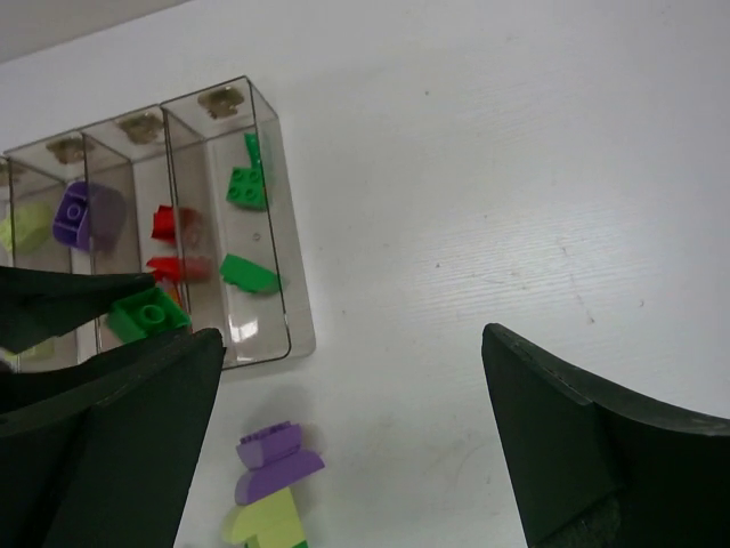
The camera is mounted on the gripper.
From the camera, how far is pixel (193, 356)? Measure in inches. Roughly 4.9 in from the viewpoint.
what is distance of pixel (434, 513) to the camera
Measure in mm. Pixel (434, 513) sits about 344 mm away.
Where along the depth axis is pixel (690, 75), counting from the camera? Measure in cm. About 35.1 cm.
